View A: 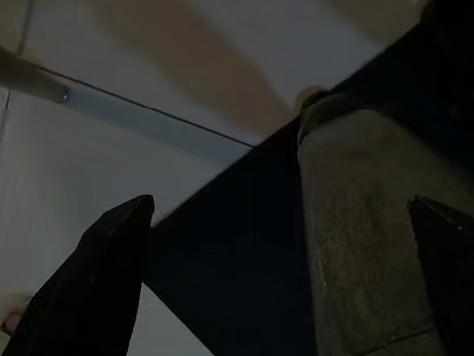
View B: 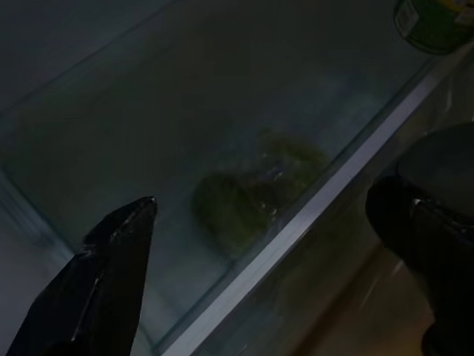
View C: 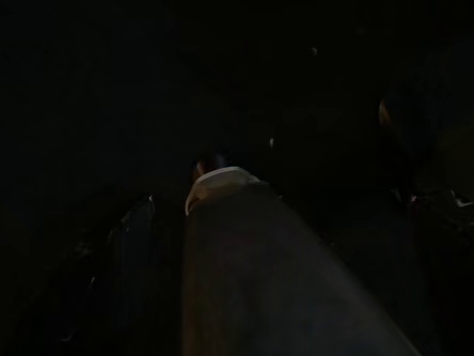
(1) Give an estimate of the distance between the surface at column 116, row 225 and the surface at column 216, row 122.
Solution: The real-world distance between the surface at column 116, row 225 and the surface at column 216, row 122 is approximately 46.4 cm.
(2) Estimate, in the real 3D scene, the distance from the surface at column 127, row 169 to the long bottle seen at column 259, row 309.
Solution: The long bottle seen at column 259, row 309 lies at a distance from the surface at column 127, row 169 of about 44.2 cm.
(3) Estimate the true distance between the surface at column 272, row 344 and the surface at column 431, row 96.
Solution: The real-world distance between the surface at column 272, row 344 and the surface at column 431, row 96 is approximately 57.8 cm.
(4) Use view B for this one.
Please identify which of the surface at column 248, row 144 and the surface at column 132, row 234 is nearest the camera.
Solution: Comparing the surface at column 248, row 144 and the surface at column 132, row 234, the smaller distance from the camera belongs to the surface at column 132, row 234.
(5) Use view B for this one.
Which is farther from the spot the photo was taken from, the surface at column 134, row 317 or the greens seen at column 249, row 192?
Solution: Of the surface at column 134, row 317 and the greens seen at column 249, row 192, the one farther from the camera is the greens seen at column 249, row 192.
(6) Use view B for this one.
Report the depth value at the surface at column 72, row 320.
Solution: The camera depth at the surface at column 72, row 320 is 7.1 cm.
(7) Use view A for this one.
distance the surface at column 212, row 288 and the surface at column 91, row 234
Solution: Going straight from the surface at column 212, row 288 to the surface at column 91, row 234 covers 45.3 cm.
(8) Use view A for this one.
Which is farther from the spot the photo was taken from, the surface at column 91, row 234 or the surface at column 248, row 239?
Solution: In terms of distance to the camera, between the surface at column 91, row 234 and the surface at column 248, row 239 the larger belongs to the surface at column 248, row 239.
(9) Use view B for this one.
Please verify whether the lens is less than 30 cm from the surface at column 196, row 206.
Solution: no
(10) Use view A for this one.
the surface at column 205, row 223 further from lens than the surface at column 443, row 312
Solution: yes
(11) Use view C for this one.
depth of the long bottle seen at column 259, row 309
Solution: The distance between the lens and the long bottle seen at column 259, row 309 is 11.4 cm.
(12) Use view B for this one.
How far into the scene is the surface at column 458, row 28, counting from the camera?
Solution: The camera depth at the surface at column 458, row 28 is 25.4 cm.
